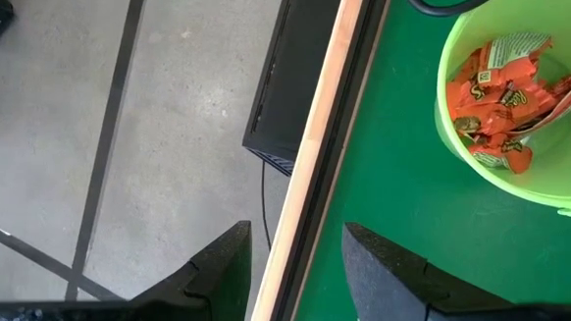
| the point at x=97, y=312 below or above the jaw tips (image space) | below |
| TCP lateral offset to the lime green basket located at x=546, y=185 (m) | right 0.19 |
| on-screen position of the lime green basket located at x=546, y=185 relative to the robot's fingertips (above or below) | above |
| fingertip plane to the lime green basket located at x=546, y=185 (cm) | 11 |
